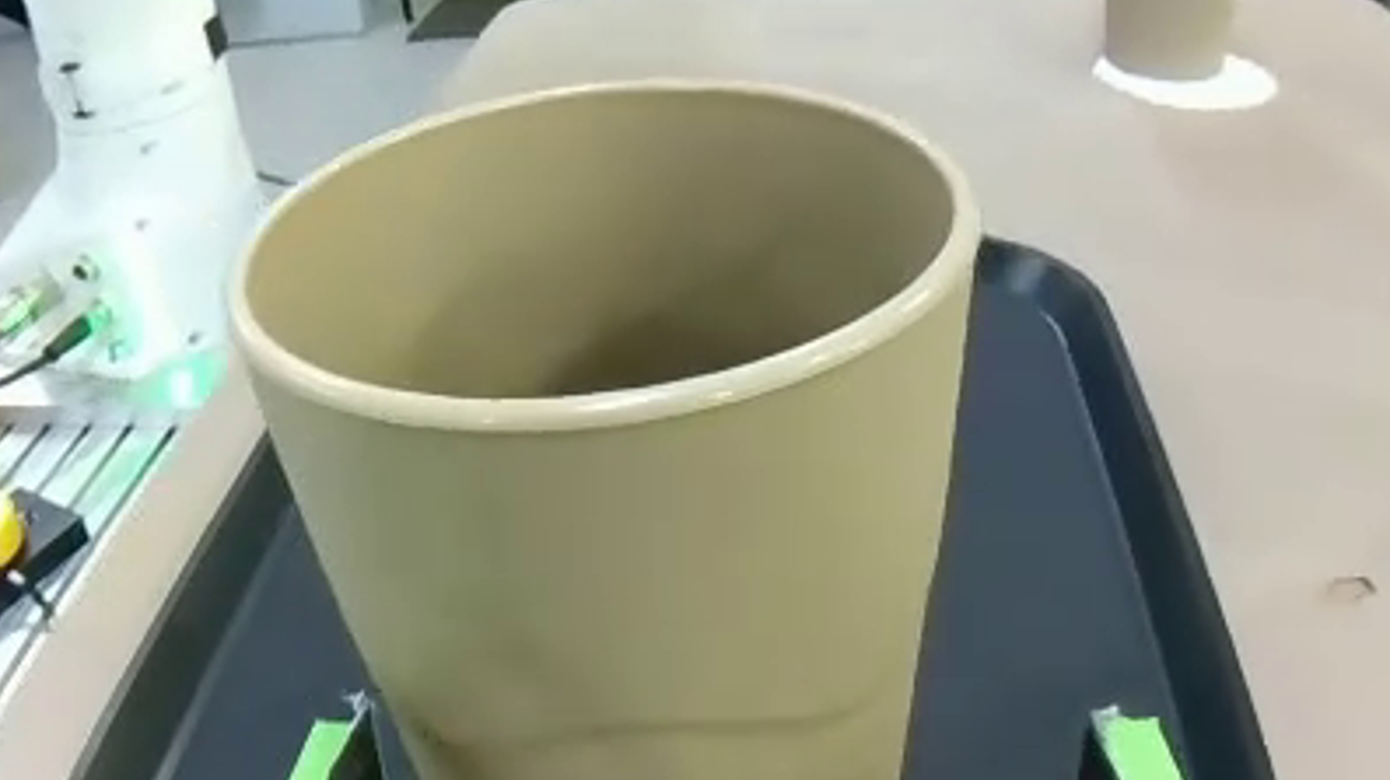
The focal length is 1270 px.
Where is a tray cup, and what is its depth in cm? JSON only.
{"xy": [607, 355], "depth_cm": 19.7}
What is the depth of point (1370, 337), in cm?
40.1
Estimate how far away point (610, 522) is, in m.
0.114
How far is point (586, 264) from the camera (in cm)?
18.8
